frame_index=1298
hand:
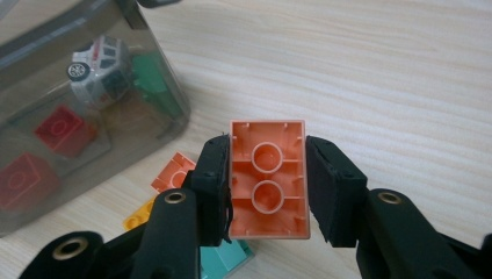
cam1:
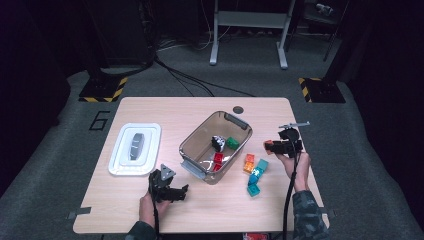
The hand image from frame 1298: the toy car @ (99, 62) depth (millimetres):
116
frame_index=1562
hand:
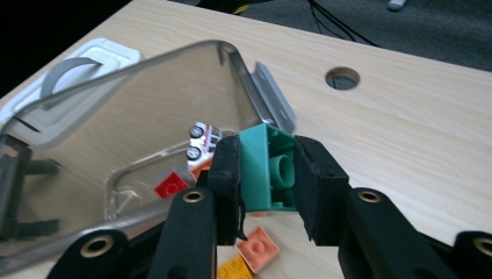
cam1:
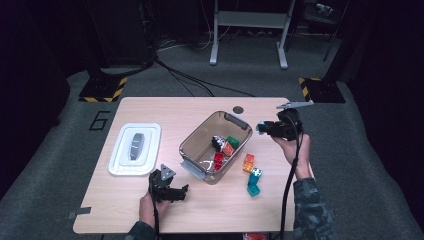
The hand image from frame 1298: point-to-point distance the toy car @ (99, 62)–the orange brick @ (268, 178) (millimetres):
94
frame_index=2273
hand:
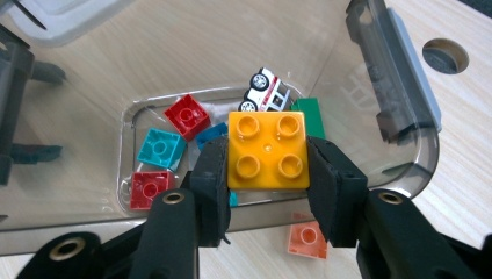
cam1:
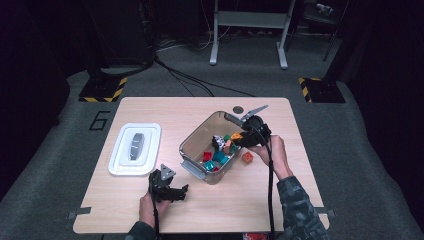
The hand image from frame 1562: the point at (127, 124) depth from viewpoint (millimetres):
309
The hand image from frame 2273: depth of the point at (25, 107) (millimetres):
281
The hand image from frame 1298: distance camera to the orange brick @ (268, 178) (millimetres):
96
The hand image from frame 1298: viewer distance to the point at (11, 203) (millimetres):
168
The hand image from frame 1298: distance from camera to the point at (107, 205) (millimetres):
199
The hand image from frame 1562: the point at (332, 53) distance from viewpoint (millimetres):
406
